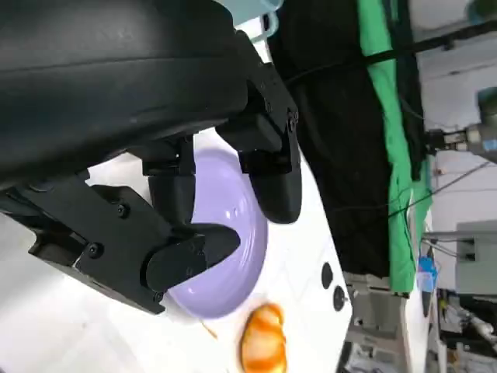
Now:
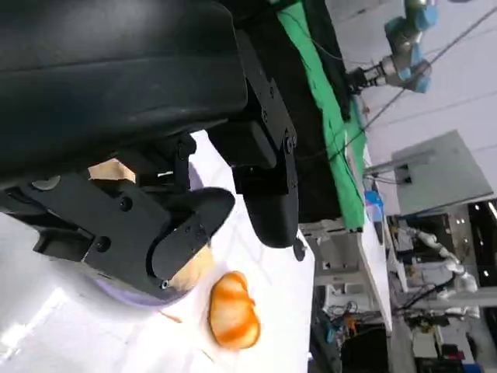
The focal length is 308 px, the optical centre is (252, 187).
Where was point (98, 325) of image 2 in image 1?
[150, 319]
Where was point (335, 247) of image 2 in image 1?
[371, 305]
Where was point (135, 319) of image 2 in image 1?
[180, 323]
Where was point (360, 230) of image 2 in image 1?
[406, 296]
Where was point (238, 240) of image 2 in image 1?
[284, 274]
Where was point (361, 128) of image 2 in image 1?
[429, 190]
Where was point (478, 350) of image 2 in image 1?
out of view
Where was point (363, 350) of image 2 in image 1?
out of view
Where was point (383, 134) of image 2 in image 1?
[451, 200]
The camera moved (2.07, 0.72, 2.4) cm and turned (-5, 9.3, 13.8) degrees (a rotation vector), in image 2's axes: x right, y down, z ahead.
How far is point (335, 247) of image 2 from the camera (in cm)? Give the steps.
Match in image 1: (371, 305)
Lens distortion: small
With the camera's turn undone = (371, 305) rotated by (5, -9.3, -13.8) degrees = (334, 247)
Disparity in x = 334 - 335 = -1 px, too small to triangulate
Depth by eye ≈ 288.2 cm
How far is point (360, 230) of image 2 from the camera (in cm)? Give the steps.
Match in image 1: (406, 296)
Lens distortion: small
With the camera's turn undone = (406, 296) rotated by (5, -9.3, -13.8) degrees = (362, 230)
Disparity in x = 362 - 360 = 2 px, too small to triangulate
Depth by eye ≈ 113.4 cm
